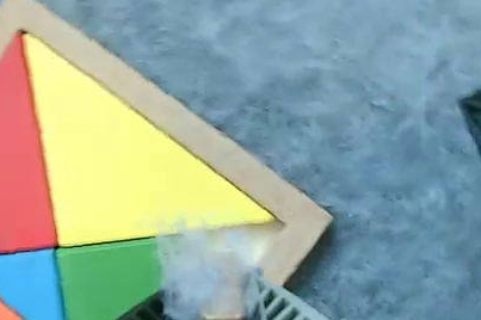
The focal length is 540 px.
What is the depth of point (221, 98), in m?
0.170
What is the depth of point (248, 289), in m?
0.122
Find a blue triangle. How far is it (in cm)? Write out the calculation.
Location: (23, 278)
Opposite edges: (13, 308), (54, 258)
Size in the image = √((54 - 13)² + (308 - 258)²) = 65 px
True size ≈ 2.1 cm
Distance = focal length · true size / size in the image = 540 · 2.1 / 65 = 17.4 cm
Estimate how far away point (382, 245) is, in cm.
16.7
